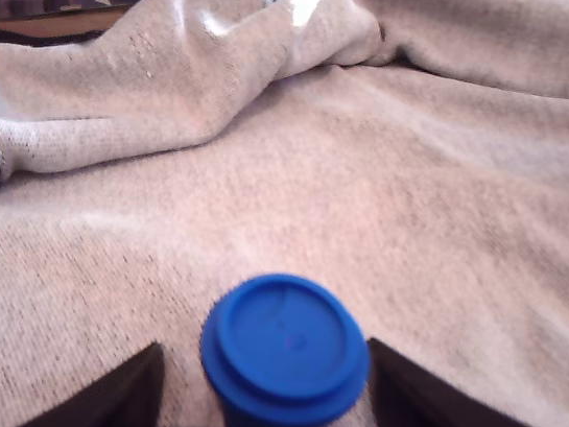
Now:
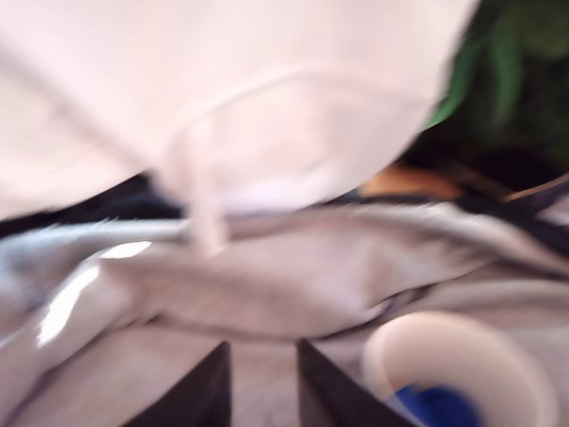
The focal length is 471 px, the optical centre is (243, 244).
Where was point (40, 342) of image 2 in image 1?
[293, 23]
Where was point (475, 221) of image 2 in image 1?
out of view
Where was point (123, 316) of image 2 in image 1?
[364, 43]
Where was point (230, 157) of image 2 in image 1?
out of view
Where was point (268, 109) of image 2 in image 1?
out of view
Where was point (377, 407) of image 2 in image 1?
on the gripper
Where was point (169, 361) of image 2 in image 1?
[417, 95]
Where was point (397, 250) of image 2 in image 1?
out of view
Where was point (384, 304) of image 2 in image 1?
out of view
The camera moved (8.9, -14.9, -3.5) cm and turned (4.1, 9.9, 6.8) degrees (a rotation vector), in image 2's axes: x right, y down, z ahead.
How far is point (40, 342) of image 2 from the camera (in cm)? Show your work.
Match in image 1: (293, 23)
Lens distortion: small
Corrected for the turn = (293, 23) rotated by (-4.1, -9.9, -6.8) degrees = (187, 63)
Shift in y = 63 − 342 = -279 px
Pixels from centre = 63 − 244 = -181 px
Depth = (focal length × move down − pixels from centre × move ahead) ÷ shift = (471 × (-14.9) − (-181) × (-3.5)) ÷ (-279) = (-7017.9 − 633.5) ÷ (-279) = -7651.4 ÷ (-279) = 27.4 cm
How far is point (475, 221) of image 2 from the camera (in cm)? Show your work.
Match in image 1: out of view, so can't triangulate
Depth by eye ≈ 39.3 cm
